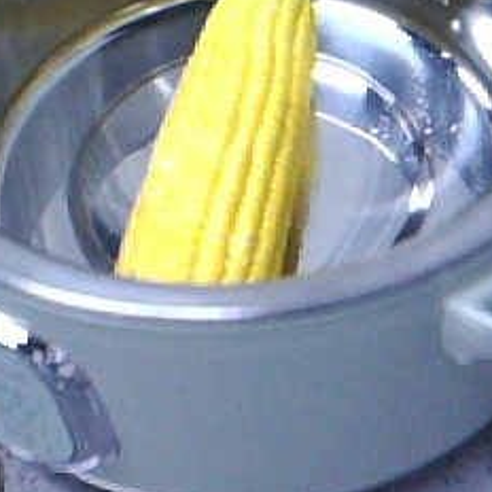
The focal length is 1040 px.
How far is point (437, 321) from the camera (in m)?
0.26
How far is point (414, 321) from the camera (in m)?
0.26
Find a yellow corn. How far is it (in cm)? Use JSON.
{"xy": [217, 217], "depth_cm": 31.1}
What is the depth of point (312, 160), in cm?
37.8
